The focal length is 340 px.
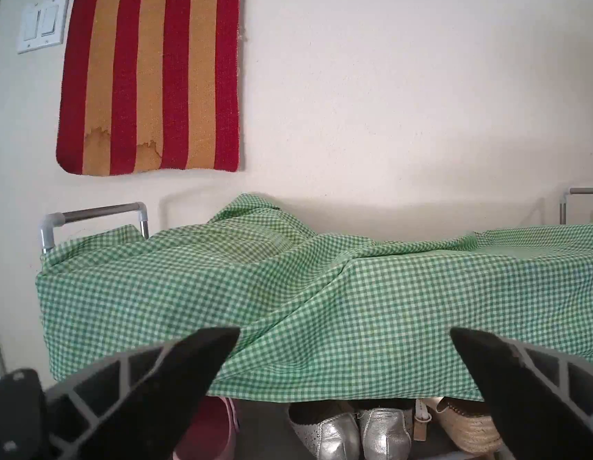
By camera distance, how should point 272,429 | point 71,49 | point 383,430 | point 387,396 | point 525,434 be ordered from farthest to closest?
point 71,49
point 272,429
point 383,430
point 387,396
point 525,434

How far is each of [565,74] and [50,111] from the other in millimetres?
1107

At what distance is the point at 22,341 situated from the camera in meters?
0.662

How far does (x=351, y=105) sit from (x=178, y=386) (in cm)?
64.4

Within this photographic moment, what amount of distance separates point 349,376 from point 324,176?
1.381 feet

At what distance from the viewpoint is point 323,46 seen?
0.640 meters

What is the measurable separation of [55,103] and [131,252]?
0.507 meters

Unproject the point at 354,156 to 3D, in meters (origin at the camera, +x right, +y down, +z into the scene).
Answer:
(0.111, -0.146, 0.654)

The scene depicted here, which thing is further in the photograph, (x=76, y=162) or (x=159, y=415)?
(x=76, y=162)

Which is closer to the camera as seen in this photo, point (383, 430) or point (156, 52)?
point (383, 430)

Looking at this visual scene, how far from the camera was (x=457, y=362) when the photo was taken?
0.321m

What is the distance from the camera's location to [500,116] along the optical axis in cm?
65.2

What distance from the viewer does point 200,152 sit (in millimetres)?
639

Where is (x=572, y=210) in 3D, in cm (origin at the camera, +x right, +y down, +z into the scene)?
(59.8, -4.8, 63.0)

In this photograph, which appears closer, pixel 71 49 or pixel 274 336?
pixel 274 336

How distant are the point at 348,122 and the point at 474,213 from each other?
0.324m

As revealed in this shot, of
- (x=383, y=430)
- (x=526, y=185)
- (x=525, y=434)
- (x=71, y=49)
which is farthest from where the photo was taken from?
(x=526, y=185)

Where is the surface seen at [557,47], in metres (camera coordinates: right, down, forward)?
(0.590, -0.431, 0.642)

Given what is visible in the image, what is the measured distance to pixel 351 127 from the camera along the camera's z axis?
0.650 m

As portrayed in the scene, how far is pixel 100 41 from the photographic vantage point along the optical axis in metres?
0.623

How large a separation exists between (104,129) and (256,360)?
0.549m

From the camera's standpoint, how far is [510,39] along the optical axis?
25.24 inches

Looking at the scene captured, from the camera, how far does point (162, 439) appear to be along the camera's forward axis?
0.258 ft
